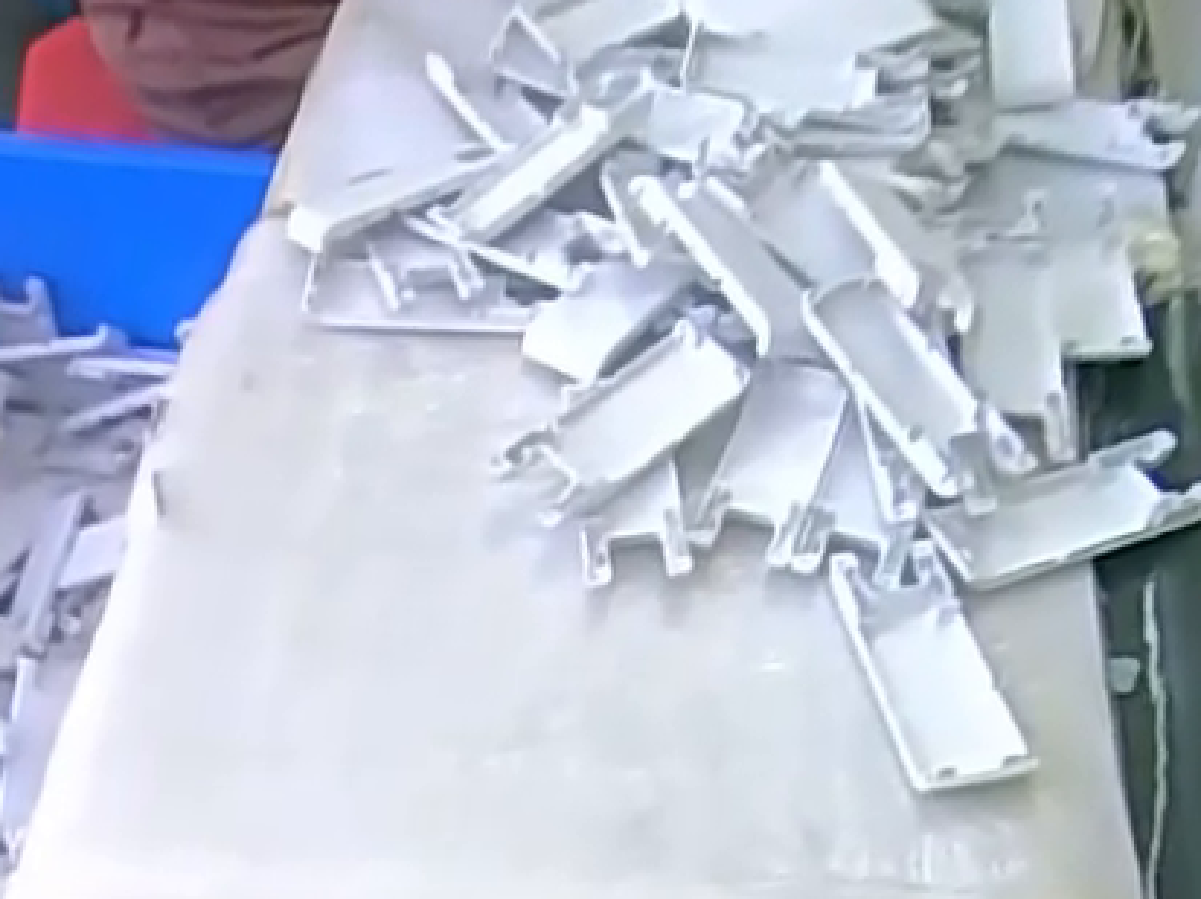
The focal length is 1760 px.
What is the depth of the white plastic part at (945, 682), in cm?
61.4
